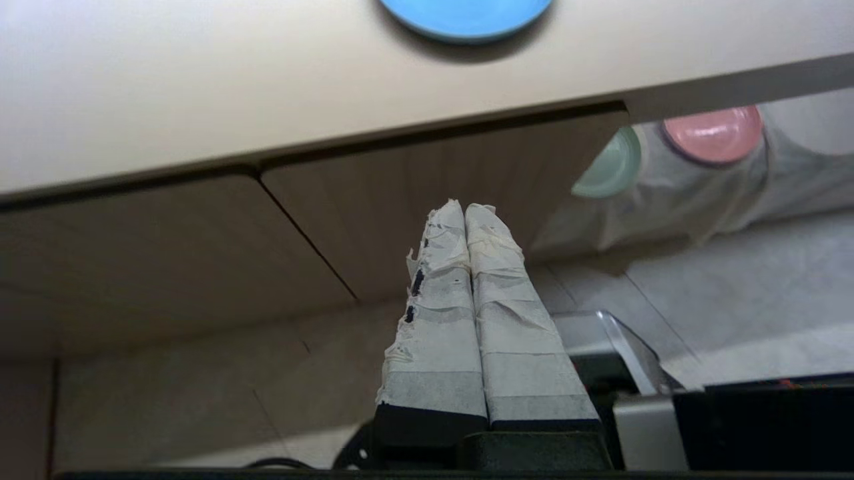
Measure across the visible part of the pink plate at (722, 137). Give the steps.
Physical size: about 17.9 cm
Opposite edges: (675, 145), (761, 131)
Apparent size = sqrt((761 - 675)^2 + (145 - 131)^2) = 87 px
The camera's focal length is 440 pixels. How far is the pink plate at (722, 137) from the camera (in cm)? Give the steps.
Distance from the camera = focal length * physical size / apparent size = 440 * 17.9 / 87 = 90.5 cm
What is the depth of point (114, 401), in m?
1.180
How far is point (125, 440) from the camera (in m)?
1.155
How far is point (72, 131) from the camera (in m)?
0.404
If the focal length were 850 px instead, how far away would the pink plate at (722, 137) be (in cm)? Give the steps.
Distance from the camera = focal length * physical size / apparent size = 850 * 17.9 / 87 = 174.9 cm
